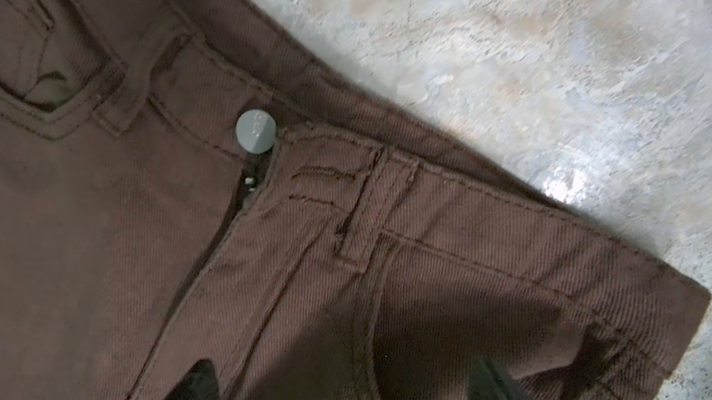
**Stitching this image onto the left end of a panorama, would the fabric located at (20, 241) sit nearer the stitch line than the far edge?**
no

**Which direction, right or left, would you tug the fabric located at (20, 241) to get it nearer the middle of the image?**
right

